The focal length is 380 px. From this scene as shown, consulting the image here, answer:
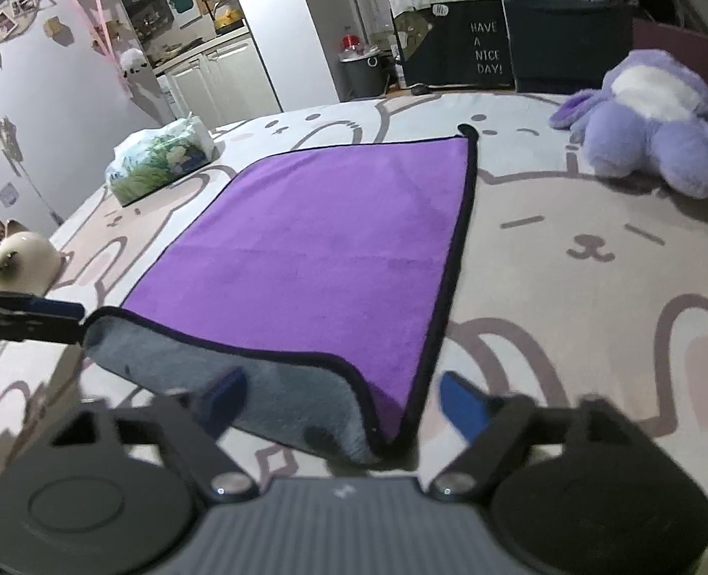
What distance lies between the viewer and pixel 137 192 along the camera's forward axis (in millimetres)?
527

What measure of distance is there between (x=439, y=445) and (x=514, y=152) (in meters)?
0.29

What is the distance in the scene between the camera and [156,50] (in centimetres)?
260.2

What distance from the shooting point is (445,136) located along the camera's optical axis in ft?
1.29

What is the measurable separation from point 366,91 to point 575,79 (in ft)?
4.77

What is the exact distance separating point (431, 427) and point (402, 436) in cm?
1.6

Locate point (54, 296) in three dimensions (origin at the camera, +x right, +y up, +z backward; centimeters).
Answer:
(-42.0, -1.3, -40.8)

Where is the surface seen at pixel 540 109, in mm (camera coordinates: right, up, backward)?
(234, 221, -393)

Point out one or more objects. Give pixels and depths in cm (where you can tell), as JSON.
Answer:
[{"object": "purple plush rabbit toy", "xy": [657, 131]}, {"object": "soft tissue pack", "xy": [160, 159], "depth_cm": 50.4}]

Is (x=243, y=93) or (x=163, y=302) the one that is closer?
(x=163, y=302)

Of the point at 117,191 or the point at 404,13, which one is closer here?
the point at 117,191

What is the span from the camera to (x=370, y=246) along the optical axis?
285 mm

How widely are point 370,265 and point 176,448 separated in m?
0.22

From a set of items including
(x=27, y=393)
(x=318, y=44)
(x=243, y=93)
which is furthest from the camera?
(x=243, y=93)

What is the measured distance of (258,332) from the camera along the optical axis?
254 mm

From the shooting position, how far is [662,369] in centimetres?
15.4

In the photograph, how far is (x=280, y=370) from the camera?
0.21 metres

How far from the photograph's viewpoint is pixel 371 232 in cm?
29.7
